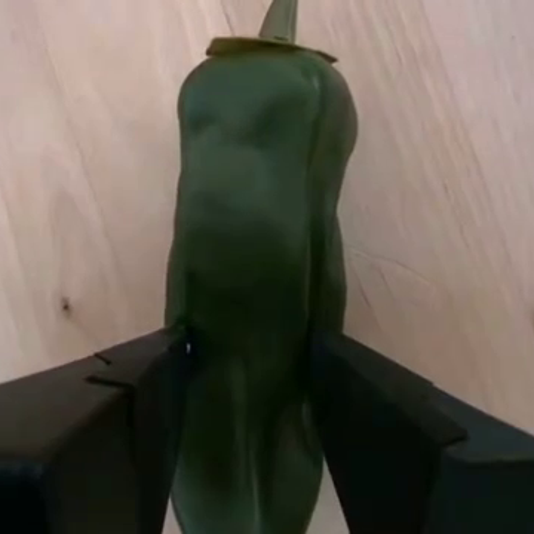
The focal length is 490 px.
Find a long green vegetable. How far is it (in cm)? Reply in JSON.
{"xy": [267, 106], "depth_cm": 9.3}
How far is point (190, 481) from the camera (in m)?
0.10
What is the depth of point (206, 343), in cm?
10.0
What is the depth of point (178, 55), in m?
0.11
